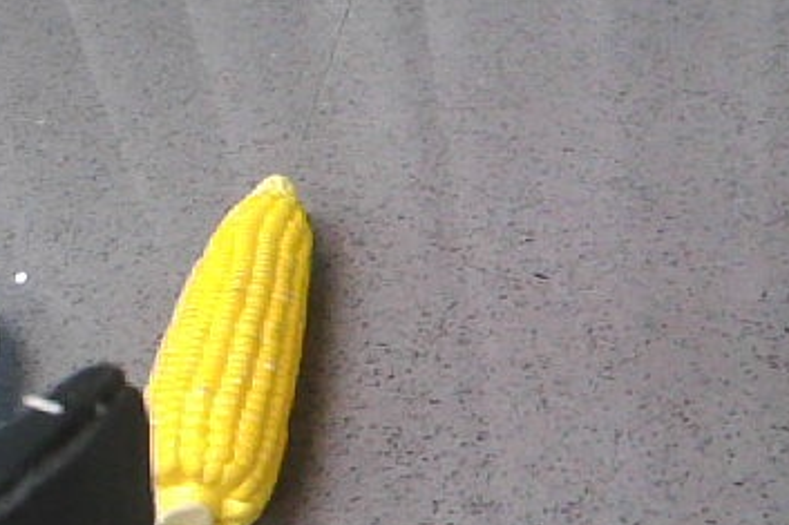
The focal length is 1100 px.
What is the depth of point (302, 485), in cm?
37.2
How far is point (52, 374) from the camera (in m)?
0.433
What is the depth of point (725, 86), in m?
0.565
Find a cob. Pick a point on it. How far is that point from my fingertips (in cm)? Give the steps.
Where the fingertips would meet: at (510, 436), depth ≈ 11.7 cm
Cob: at (229, 356), depth ≈ 36.4 cm
Ahead = object depth - fingertip depth = 36.4 - 11.7 = 24.7 cm
Right of the fingertips ≈ -8.7 cm
Down from the fingertips ≈ 4.1 cm
Total distance = √(ahead² + right² + down²) = √(24.7² + (-8.7)² + 4.1²) = 26.5 cm
